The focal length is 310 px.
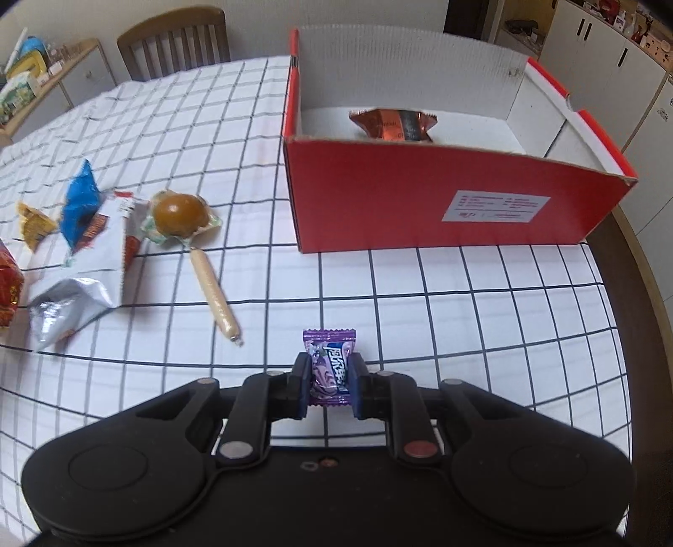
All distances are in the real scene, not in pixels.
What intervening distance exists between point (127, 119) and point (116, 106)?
8.1 centimetres

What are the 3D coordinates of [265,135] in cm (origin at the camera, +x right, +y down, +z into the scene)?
(-7.0, -16.3, 30.5)

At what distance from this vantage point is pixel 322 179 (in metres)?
0.166

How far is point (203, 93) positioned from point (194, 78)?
73 mm

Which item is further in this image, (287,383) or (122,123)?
(122,123)

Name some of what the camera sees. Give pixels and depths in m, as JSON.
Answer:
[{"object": "red box", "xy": [442, 198], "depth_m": 0.183}, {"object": "checked tablecloth", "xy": [463, 295], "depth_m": 0.223}, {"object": "purple candy", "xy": [329, 366], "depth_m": 0.140}]

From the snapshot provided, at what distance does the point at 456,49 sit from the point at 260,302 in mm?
333

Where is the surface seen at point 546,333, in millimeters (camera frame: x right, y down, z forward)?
(174, 37, 208)

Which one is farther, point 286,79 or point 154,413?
point 286,79

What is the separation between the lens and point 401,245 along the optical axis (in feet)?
0.773

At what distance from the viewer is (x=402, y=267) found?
23.3 cm

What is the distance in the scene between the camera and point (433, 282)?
228mm

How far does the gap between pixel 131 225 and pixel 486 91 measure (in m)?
0.415

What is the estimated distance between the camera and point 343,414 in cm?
18.8

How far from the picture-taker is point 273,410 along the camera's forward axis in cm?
9.2

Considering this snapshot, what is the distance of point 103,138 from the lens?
328mm

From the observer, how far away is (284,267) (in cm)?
23.4

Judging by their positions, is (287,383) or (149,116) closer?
(287,383)
